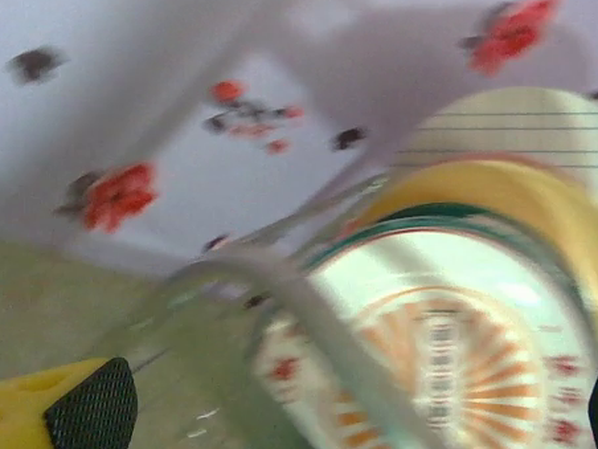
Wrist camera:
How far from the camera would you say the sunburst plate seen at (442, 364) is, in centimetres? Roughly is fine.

26

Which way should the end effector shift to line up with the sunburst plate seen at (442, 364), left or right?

right

